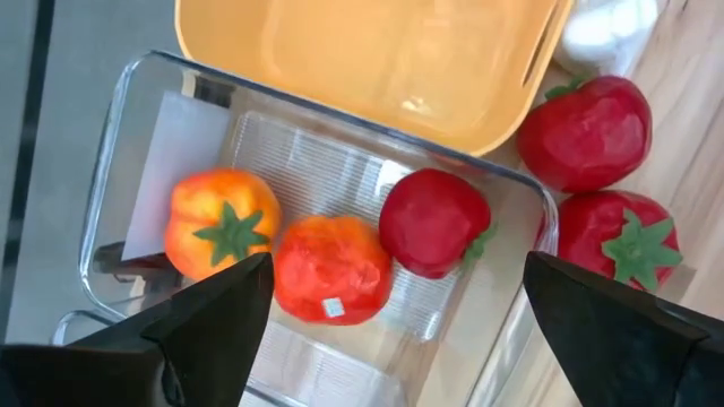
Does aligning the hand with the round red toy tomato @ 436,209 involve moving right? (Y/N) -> Y
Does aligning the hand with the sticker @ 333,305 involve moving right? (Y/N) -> N
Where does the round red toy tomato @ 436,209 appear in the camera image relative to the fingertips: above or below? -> The round red toy tomato @ 436,209 appears above the fingertips in the camera image.
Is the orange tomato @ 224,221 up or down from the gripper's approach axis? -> In the gripper's own frame, the vertical direction toward the orange tomato @ 224,221 is down.
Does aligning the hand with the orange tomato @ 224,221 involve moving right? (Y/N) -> N
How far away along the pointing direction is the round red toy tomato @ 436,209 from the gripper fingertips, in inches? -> Along where the gripper points, the separation between its tips and the round red toy tomato @ 436,209 is 3.8 inches.
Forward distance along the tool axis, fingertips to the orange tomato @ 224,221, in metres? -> The orange tomato @ 224,221 lies ahead of the gripper tips, along the gripper axis, by 0.116 metres.
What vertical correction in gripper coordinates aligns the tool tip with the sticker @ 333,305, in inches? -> The TCP, moving up or down in the end effector's frame to center on the sticker @ 333,305, needs to go 3.0 inches down.
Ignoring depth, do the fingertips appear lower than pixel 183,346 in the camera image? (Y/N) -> N.
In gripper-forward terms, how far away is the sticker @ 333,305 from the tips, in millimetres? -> Along the tool axis, the sticker @ 333,305 sits beyond the tool tip by 93 millimetres.
